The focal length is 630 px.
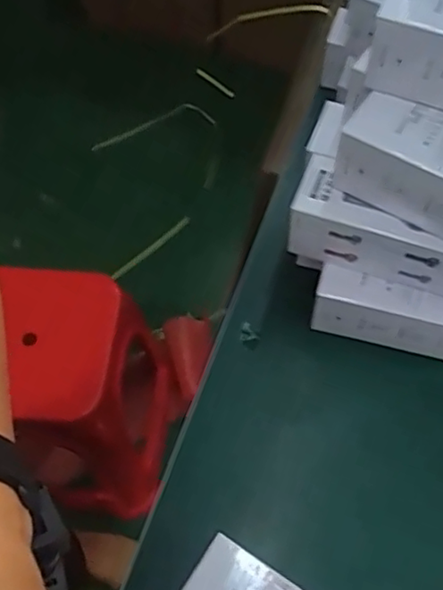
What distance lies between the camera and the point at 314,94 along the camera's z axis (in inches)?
34.56

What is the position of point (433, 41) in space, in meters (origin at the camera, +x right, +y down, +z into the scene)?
(0.164, -0.194, 0.486)

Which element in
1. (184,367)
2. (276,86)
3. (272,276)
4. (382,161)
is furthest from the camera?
(276,86)

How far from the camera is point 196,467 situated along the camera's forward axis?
1.978ft

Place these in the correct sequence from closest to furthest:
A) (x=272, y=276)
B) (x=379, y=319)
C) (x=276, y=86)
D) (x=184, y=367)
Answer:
(x=379, y=319) → (x=272, y=276) → (x=184, y=367) → (x=276, y=86)

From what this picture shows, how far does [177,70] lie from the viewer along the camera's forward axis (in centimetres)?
253.8

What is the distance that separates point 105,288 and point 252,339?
446 millimetres

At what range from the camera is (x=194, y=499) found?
0.588m

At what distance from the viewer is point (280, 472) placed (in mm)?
599

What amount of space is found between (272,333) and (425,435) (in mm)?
188

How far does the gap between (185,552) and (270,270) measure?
0.328 meters

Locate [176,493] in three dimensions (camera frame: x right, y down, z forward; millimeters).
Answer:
(-42, 190, 590)

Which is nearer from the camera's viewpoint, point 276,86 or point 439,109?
point 439,109

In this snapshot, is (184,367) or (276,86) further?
(276,86)

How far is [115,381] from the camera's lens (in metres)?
1.127

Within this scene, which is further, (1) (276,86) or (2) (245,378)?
(1) (276,86)

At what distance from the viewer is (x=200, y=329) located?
1.398m

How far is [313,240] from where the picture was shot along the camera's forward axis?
60.0 centimetres

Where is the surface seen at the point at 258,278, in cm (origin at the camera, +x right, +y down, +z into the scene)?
(4.4, -1.9, 73.0)

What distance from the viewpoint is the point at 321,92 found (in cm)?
85.8

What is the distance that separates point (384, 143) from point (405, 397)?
10.30 inches

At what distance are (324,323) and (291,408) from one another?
0.311 ft

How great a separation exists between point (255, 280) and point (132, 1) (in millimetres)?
1782
